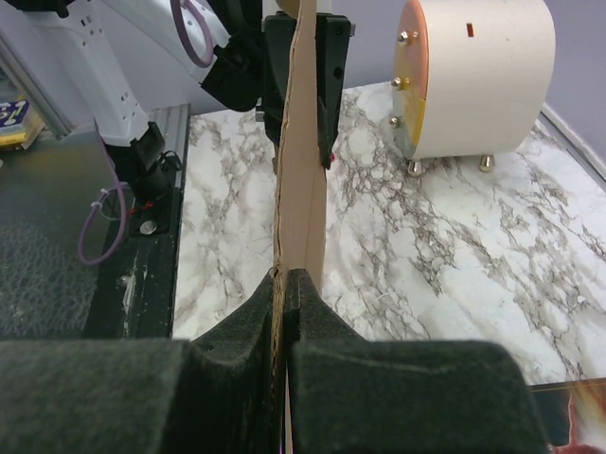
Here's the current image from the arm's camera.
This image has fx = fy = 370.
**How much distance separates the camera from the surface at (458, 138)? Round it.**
approx. 56 cm

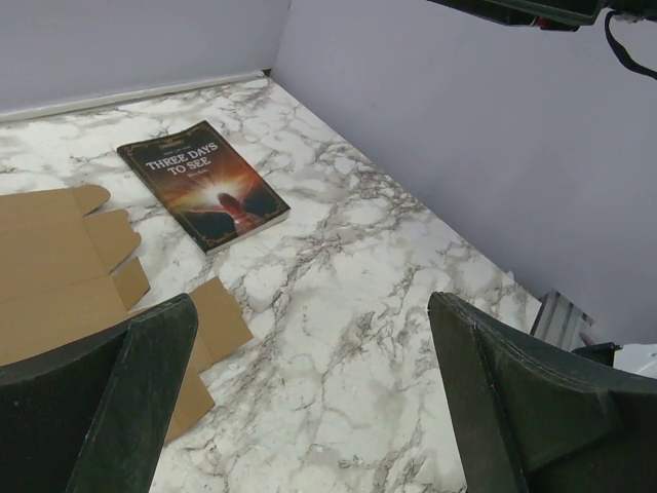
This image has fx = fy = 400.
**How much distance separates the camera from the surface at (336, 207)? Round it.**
approx. 66 cm

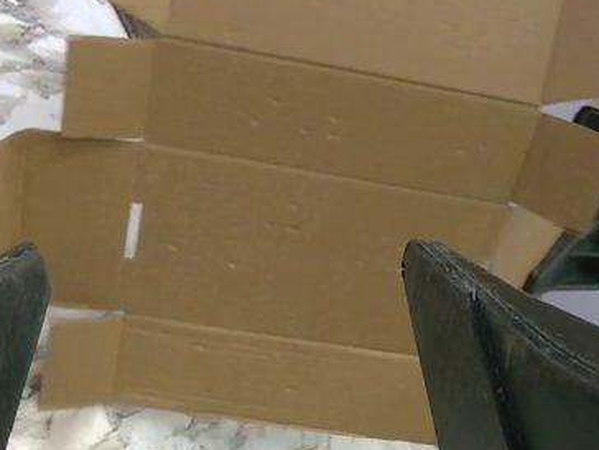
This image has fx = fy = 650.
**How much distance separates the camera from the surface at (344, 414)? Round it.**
approx. 35 cm

